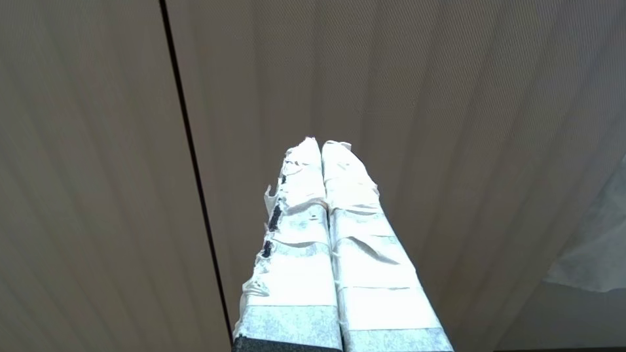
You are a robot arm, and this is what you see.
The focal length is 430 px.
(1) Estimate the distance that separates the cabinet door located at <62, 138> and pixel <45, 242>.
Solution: About 15.6 centimetres.
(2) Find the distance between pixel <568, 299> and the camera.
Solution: About 61.9 centimetres.
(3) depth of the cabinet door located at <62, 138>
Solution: About 35.4 centimetres.
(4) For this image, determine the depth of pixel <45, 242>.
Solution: About 44.3 centimetres.
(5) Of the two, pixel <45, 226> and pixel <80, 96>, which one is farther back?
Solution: Pixel <45, 226>.
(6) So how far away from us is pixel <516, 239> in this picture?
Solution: About 50.0 centimetres.
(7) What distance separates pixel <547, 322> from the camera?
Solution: About 66.1 centimetres.
